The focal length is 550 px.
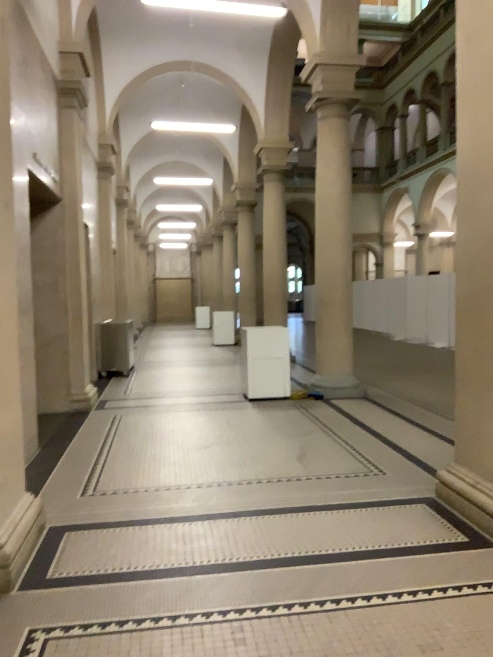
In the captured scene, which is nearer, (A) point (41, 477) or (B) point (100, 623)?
(B) point (100, 623)

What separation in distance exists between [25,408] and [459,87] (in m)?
3.49

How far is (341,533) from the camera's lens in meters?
3.37

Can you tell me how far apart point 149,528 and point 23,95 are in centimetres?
295

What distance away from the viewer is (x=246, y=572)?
2936mm

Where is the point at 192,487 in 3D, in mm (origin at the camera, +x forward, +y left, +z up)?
(4242, 422, -1238)

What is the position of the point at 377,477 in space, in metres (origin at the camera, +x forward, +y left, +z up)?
(4.34, -1.02, -1.19)

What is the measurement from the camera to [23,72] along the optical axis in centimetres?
364

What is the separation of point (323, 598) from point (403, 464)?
2.16 metres

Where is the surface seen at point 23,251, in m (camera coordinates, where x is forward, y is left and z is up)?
(3.29, 1.34, 0.45)

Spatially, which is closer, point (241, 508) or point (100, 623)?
point (100, 623)

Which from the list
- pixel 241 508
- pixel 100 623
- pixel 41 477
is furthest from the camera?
pixel 41 477

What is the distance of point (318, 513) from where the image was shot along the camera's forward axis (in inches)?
145

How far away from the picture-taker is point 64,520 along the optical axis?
3662mm

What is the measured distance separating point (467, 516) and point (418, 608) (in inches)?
42.6

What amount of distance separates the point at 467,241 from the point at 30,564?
3.28m

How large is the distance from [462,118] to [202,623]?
3.36 metres

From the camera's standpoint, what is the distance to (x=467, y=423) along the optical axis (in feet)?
12.1

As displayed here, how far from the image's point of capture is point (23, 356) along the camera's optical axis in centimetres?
338

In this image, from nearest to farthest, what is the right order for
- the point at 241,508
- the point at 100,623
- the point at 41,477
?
the point at 100,623 < the point at 241,508 < the point at 41,477

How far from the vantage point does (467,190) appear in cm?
362

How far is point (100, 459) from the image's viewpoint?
4.91 meters
